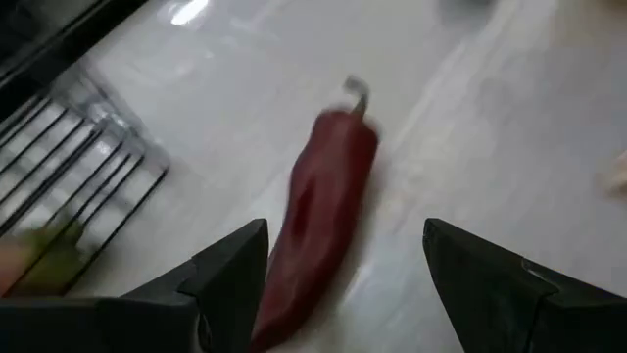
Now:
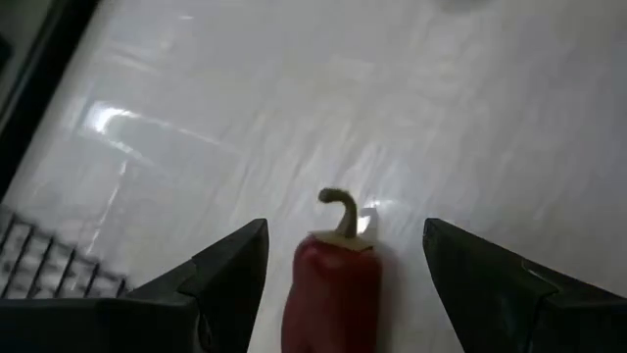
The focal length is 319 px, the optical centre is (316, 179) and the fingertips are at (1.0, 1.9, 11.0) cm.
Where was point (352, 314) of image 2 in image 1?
[349, 165]
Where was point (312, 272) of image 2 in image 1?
[327, 132]
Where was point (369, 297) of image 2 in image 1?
[363, 161]
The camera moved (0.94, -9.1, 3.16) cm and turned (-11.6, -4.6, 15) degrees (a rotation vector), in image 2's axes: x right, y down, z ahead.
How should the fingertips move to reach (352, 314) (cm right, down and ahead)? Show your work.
In image 1: (349, 165)
Lens distortion: small
Without the rotation = (349, 165) rotated by (11.6, 4.6, -15) degrees = (363, 87)
Disparity in y = 87 − 314 = -227 px
Pixels from centre = 87 − 179 = -92 px
Depth = (focal length × move down − pixels from centre × move ahead) / disparity = (319 × (-9.1) − (-92) × 3.16) / (-227) = (-2902.9 − (-290.72)) / (-227) = -2612.18 / (-227) = 11.5 cm
Right of the camera = (x − centre x) × depth / focal length = (352 − 316) × 11.5 / 319 = 1.3 cm
Down from the camera = (y − centre y) × depth / focal length = (314 − 179) × 11.5 / 319 = 4.9 cm
Offset = (right, down, depth) − fingertips = (1.3, 4.9, 11.5) − (1.0, 1.9, 11.0) = (0.3, 3.0, 0.5) cm
Between the fingers? no
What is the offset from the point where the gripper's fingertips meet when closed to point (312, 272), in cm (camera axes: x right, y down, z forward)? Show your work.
In image 1: (327, 132)
Lens distortion: small
Without the rotation = (327, 132) rotated by (11.6, 4.6, -15) degrees = (332, 59)
Disparity in y = 59 − 272 = -213 px
Pixels from centre = 59 − 179 = -120 px
Depth = (focal length × move down − pixels from centre × move ahead) / disparity = (319 × (-9.1) − (-120) × 3.16) / (-213) = (-2902.9 − (-379.2)) / (-213) = -2523.7 / (-213) = 11.8 cm
Right of the camera = (x − centre x) × depth / focal length = (312 − 316) × 11.8 / 319 = -0.1 cm
Down from the camera = (y − centre y) × depth / focal length = (272 − 179) × 11.8 / 319 = 3.4 cm
Offset = (right, down, depth) − fingertips = (-0.1, 3.4, 11.8) − (1.0, 1.9, 11.0) = (-1.1, 1.5, 0.8) cm
Between the fingers? maybe
